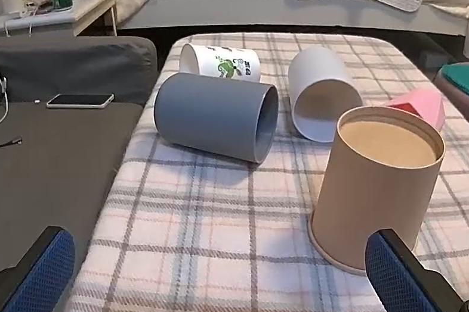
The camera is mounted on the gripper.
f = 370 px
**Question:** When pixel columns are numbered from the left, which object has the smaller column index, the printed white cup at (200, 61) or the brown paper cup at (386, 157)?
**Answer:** the printed white cup

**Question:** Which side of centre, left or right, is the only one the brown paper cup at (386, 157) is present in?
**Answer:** right

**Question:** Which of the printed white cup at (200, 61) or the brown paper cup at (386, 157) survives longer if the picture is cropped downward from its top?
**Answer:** the brown paper cup

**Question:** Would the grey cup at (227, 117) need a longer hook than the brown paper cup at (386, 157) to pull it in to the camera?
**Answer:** yes

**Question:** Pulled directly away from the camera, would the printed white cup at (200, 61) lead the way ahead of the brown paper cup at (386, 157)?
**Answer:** yes

